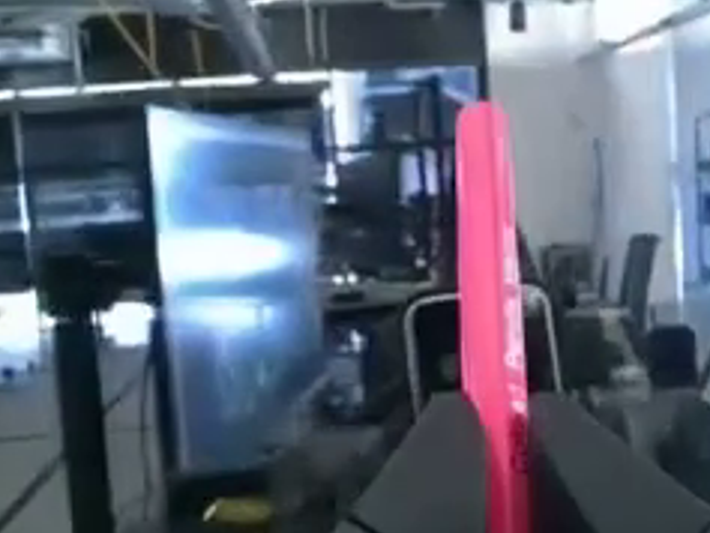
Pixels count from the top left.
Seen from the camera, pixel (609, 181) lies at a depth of 206 in.
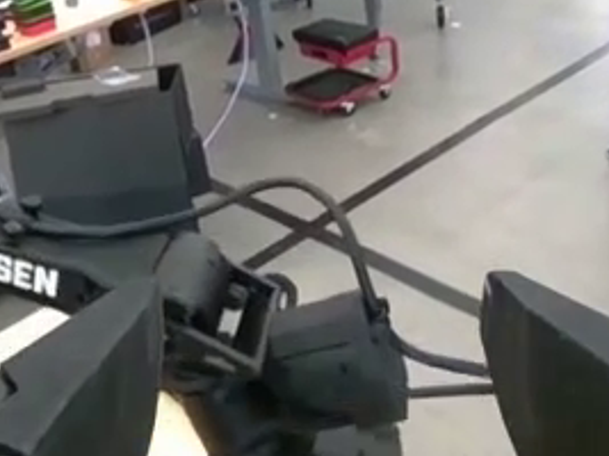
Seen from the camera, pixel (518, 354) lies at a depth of 4 in.
